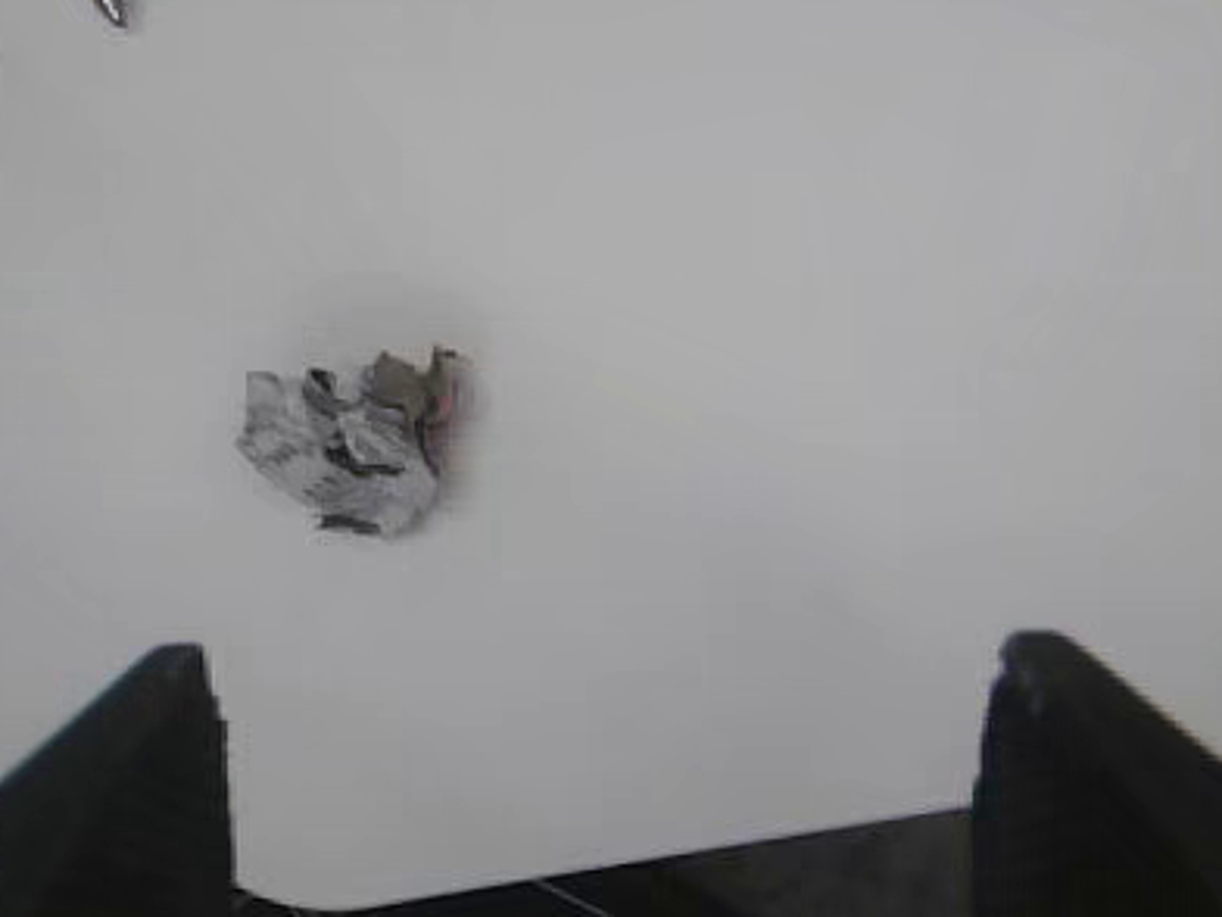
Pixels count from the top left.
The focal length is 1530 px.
Prompt: Planning a pinch grasp on the paper ball at (350, 444): how wide is it, in inches?
Response: 1.9

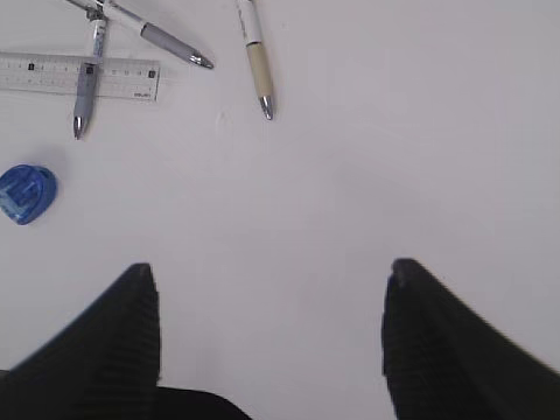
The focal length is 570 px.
Prompt: Planning a pinch grasp on the blue sharpener at (23, 193): how wide is it, in inches?
Response: 1.7

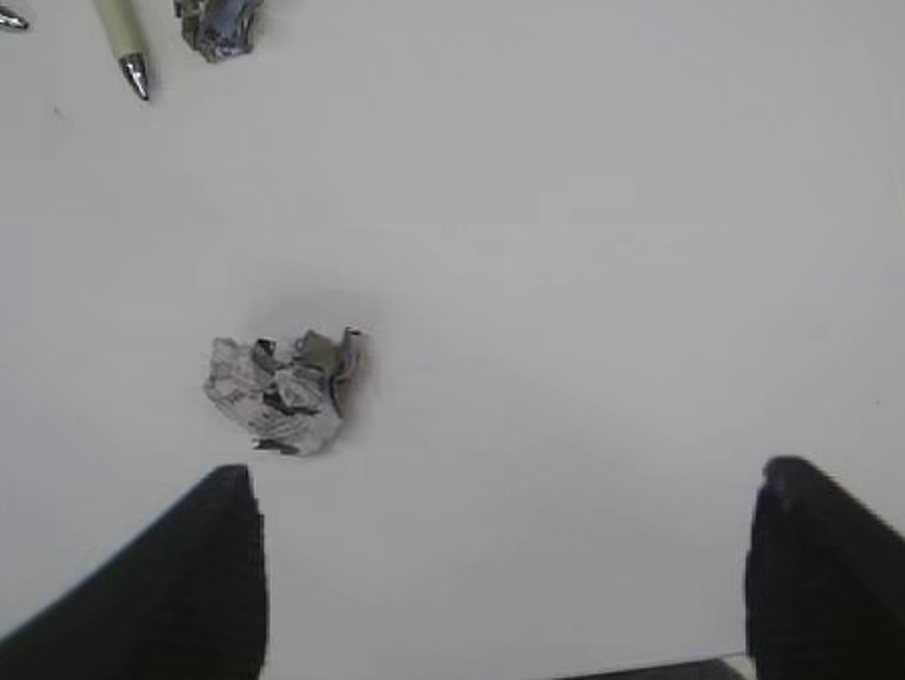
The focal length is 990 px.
Prompt: Planning a pinch grasp on the crumpled paper at (287, 392): how wide is it, in inches?
Response: 1.7

